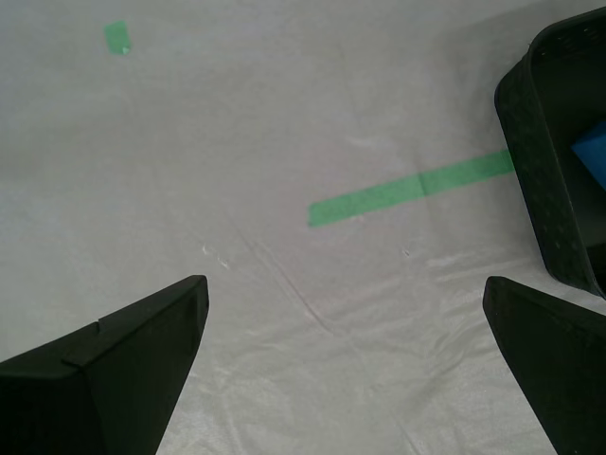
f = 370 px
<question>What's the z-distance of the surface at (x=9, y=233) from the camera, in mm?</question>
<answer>302 mm</answer>
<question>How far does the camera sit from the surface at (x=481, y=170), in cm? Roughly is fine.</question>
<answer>29 cm</answer>
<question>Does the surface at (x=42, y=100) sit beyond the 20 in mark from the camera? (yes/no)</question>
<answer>no</answer>
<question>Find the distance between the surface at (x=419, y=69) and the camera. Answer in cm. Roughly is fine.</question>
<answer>29 cm</answer>
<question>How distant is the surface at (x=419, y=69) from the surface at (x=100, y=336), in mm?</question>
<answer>298 mm</answer>
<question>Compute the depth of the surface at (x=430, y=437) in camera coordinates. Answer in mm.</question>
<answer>292 mm</answer>
